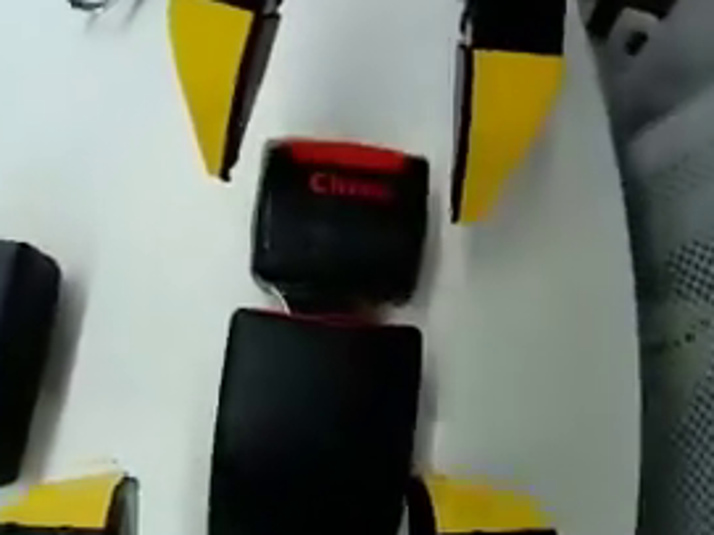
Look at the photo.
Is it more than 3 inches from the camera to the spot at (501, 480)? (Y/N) Y
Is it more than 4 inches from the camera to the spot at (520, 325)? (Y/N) Y
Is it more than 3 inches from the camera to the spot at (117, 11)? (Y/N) Y
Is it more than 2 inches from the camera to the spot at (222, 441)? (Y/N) Y
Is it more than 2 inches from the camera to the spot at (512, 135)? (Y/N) Y
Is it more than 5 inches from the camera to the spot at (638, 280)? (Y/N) Y
